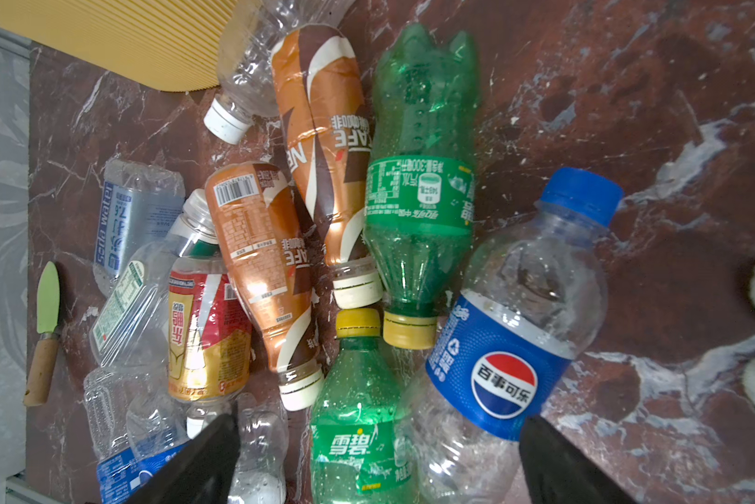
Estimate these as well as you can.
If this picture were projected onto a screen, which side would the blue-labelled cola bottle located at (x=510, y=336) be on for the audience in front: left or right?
right

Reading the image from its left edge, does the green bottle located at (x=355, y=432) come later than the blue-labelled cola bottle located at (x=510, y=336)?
no

